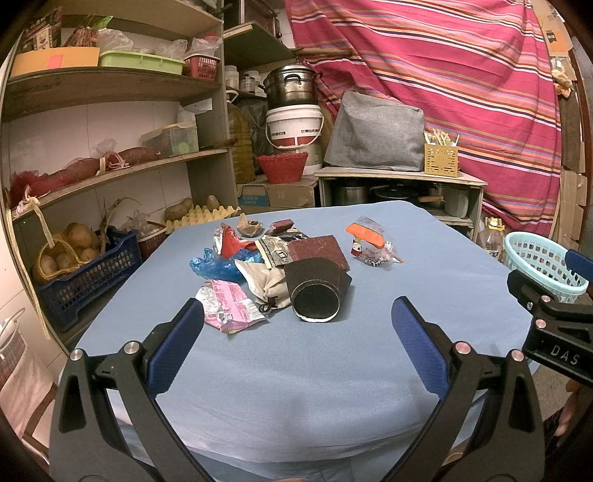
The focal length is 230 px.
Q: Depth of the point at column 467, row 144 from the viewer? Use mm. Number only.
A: 940
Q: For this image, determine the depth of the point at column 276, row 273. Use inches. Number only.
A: 12.4
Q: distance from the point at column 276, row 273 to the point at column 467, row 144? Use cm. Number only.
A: 129.8
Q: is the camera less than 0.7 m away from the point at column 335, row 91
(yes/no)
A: no
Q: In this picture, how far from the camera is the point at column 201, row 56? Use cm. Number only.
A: 61.6
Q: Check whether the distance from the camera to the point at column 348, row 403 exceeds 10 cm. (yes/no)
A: yes
